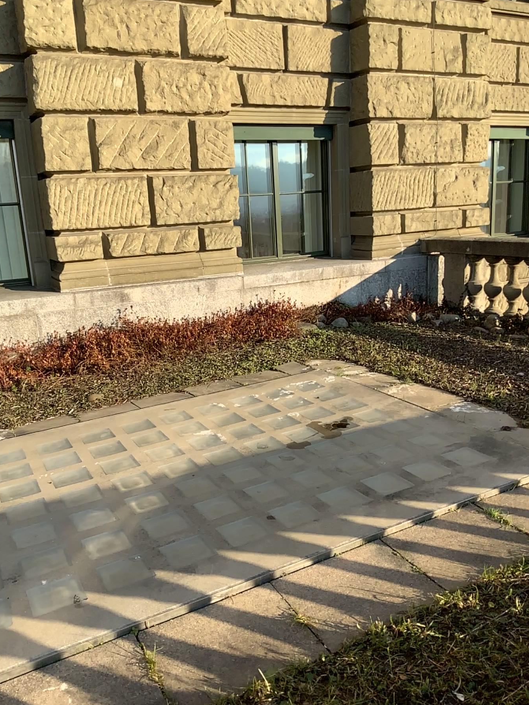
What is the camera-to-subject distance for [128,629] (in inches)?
79.9

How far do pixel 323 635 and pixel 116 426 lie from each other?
2199mm

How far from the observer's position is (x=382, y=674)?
70.5 inches

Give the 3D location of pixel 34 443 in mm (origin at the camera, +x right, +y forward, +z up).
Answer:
(-1338, 3649, -529)

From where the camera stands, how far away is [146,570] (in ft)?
7.61

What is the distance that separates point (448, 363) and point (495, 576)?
8.48ft

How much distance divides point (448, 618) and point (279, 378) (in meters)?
2.65

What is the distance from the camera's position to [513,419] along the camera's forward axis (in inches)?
138

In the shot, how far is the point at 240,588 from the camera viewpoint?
7.24 ft

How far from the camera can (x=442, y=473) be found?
2932mm

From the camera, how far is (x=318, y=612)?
2082mm

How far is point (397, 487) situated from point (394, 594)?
0.74m

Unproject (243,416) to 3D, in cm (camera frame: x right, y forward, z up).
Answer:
(-12, 381, -39)

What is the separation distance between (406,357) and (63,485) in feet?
9.03

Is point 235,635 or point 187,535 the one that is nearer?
point 235,635

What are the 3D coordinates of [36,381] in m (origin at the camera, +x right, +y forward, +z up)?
(-1.72, 4.75, -0.22)

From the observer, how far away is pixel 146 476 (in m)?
3.11

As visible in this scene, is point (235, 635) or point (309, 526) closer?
point (235, 635)

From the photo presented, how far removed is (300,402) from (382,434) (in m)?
0.75

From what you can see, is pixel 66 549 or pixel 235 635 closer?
pixel 235 635

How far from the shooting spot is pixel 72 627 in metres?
2.05
